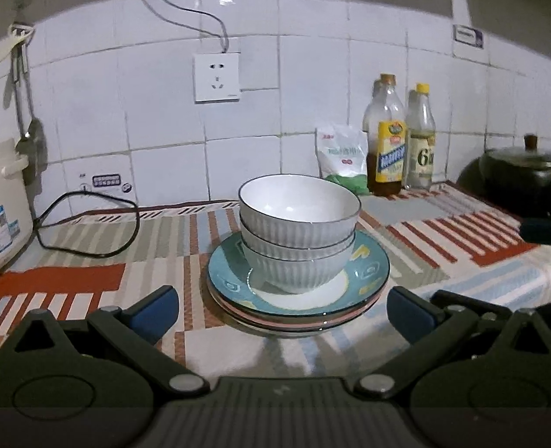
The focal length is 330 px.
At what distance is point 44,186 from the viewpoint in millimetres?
557

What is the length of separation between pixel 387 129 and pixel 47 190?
0.725 m

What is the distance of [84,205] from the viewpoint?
59.6 cm

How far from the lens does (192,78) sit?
21.94 inches

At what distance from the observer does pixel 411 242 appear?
48.3cm

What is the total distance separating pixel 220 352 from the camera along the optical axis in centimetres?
29.5

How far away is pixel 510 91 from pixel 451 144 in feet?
1.017

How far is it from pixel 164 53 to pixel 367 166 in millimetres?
480

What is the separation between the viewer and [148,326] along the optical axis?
11.5 cm

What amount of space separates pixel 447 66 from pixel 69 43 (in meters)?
0.856

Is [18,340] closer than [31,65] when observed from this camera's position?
Yes

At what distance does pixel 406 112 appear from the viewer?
684 mm

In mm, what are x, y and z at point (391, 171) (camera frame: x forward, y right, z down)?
(663, 249, -111)

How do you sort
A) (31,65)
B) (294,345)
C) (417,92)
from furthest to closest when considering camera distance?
(417,92) → (31,65) → (294,345)

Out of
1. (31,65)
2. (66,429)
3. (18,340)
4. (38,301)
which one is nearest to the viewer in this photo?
(66,429)

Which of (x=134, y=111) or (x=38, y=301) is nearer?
(x=38, y=301)

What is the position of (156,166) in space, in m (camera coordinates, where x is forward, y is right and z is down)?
(0.608, -0.235, -0.113)

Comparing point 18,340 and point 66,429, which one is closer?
point 66,429

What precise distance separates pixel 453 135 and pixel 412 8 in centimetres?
34.5

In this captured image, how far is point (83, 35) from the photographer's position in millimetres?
463

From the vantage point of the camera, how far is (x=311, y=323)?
275mm

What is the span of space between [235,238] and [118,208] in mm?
344

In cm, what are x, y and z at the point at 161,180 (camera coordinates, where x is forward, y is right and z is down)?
(62.2, -22.8, -8.6)
